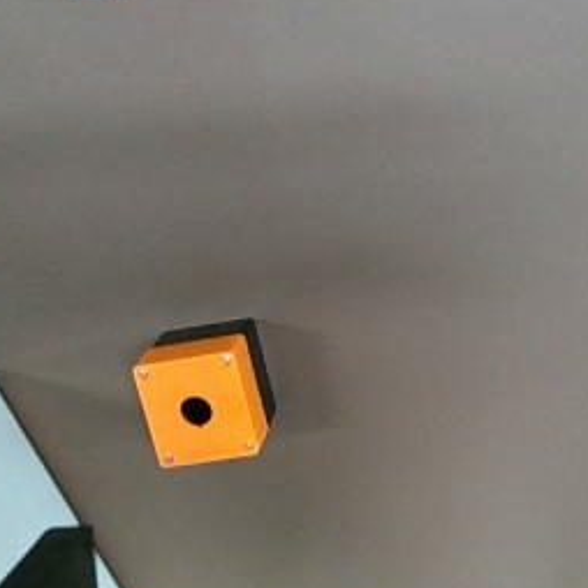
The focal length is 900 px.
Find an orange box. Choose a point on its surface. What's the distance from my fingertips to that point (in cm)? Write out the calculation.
Where the fingertips would meet: pixel (360, 536), depth ≈ 16.4 cm
Orange box: pixel (200, 380), depth ≈ 60.5 cm
Forward = object depth - fingertip depth = 60.5 - 16.4 = 44.1 cm
Right of the fingertips ≈ -13.8 cm
Down from the fingertips ≈ 5.6 cm
Total distance = √(forward² + right² + down²) = √(44.1² + (-13.8)² + 5.6²) = 46.5 cm
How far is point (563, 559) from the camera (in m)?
0.70
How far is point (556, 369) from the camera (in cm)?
65.9
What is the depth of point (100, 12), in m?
0.61
